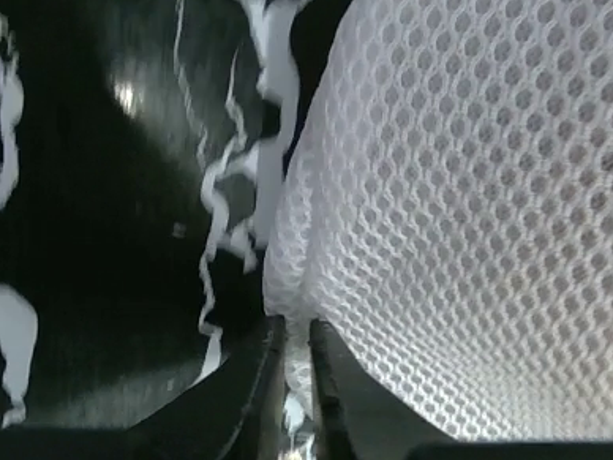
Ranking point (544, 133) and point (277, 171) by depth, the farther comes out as point (277, 171).
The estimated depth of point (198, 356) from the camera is 14.5 centimeters.
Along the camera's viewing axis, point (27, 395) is 12.8 centimeters out.
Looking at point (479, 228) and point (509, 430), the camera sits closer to point (479, 228).
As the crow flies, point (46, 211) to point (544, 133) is 9.4 centimeters.
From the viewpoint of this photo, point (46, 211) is 11.7 centimeters away.
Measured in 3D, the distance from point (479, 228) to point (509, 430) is 5.4 centimeters.
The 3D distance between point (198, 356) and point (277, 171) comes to 4.8 centimeters.
